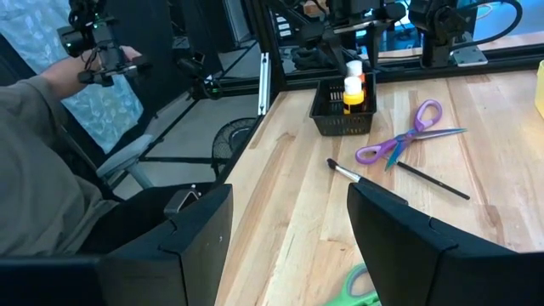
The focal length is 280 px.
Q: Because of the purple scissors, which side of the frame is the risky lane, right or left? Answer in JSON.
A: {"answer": "right"}
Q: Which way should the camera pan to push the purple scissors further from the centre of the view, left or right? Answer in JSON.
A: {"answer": "left"}
